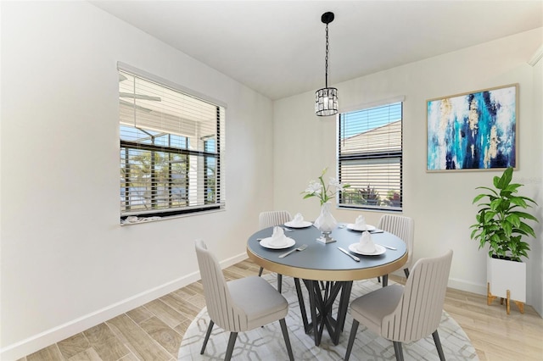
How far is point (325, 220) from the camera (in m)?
1.897
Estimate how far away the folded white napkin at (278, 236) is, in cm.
171.0
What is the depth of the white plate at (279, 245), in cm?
171.2
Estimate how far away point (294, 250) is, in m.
1.633
